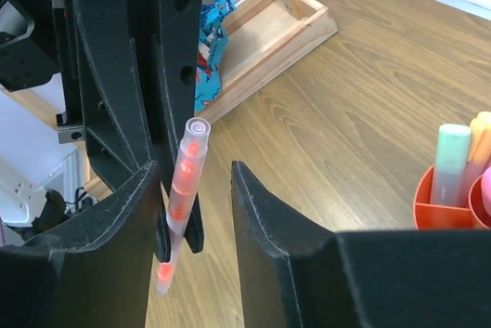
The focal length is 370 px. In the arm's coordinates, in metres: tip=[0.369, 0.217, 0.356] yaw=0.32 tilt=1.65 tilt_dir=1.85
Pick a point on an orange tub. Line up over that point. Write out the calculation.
Orange tub: pixel (427, 213)
Going straight down, the gripper lands: below the image
Gap right in the image ≈ 0.093 m
Gap up in the image ≈ 0.082 m
Image right, in the arm's axes = (cos(yaw), sin(yaw)) = (cos(0.32), sin(0.32)) = (0.949, 0.315)
Image up, in the arm's axes = (-sin(yaw), cos(yaw)) = (-0.315, 0.949)
Move = gap right × image right + gap up × image up = 0.093 × (0.949, 0.315) + 0.082 × (-0.315, 0.949) = (0.062, 0.107) m
New position = tip + move = (0.369, 0.217) + (0.062, 0.107) = (0.431, 0.324) m
Distance to move = √(0.062² + 0.107²) = 0.124 m
Lined up before the move (within 0.02 m)? 0.124 ≥ 0.02, so no
